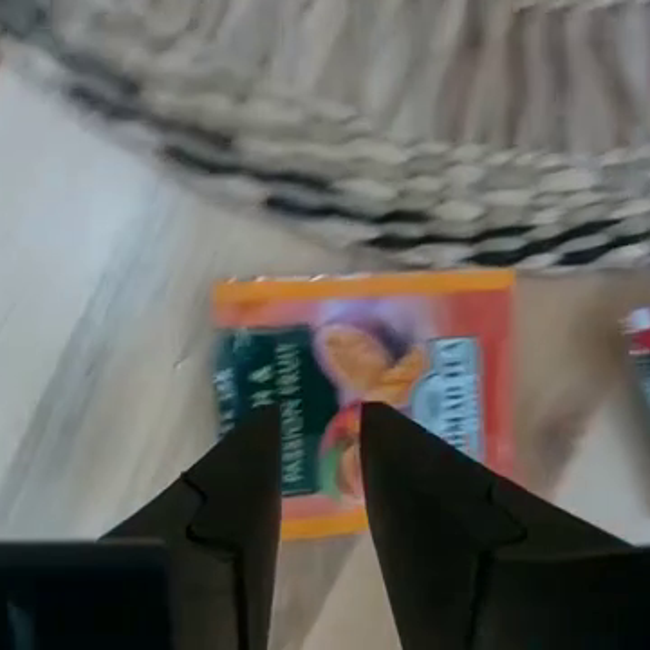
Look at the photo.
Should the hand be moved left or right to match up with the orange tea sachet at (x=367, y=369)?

right

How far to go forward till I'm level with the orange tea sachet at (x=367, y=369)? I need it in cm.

3.7

